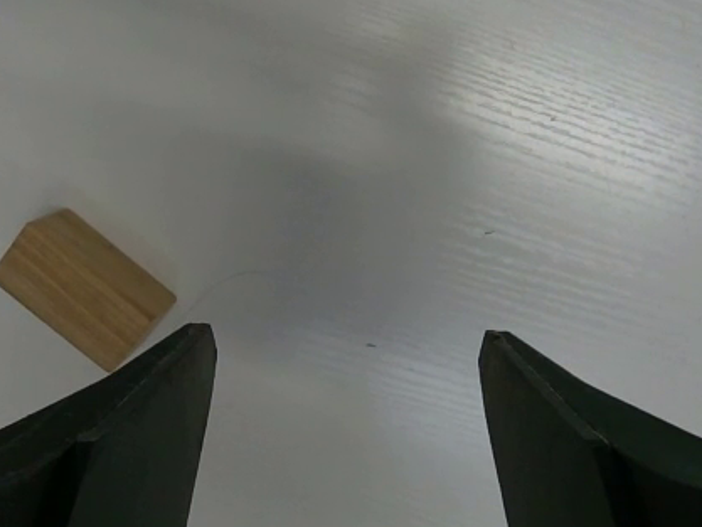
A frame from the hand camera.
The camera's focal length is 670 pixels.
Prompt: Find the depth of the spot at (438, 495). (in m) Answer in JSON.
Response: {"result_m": 0.290}

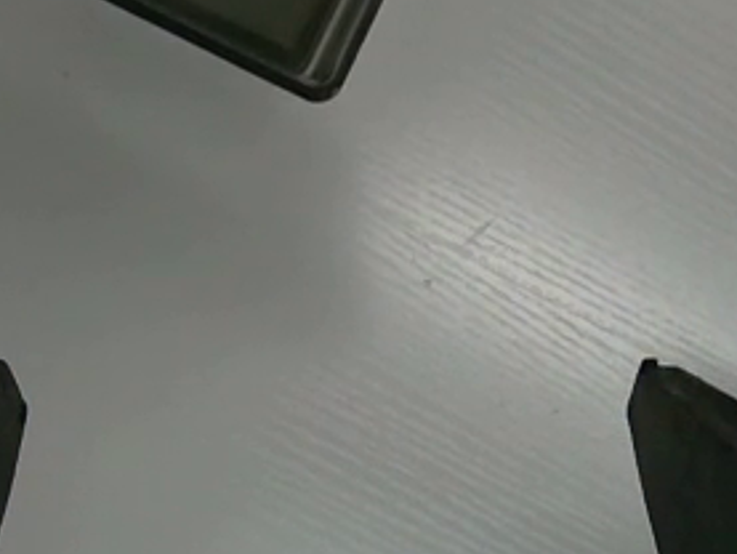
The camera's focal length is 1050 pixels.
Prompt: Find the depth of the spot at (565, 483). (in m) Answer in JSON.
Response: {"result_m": 0.323}

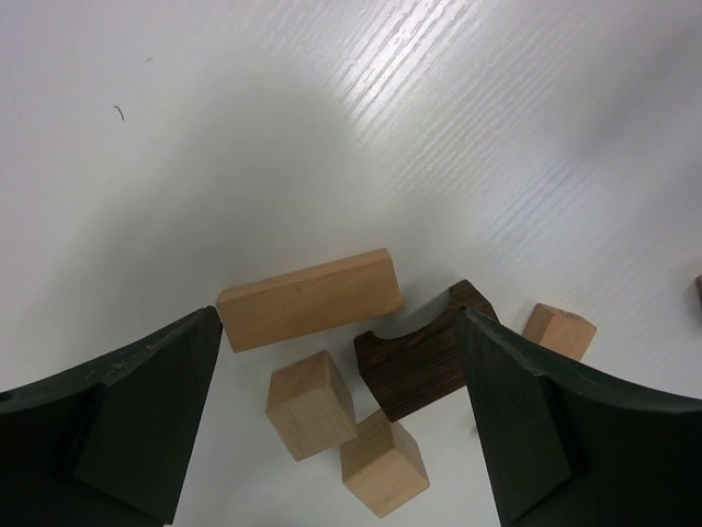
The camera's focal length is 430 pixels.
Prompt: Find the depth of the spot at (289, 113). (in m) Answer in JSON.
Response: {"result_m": 0.166}

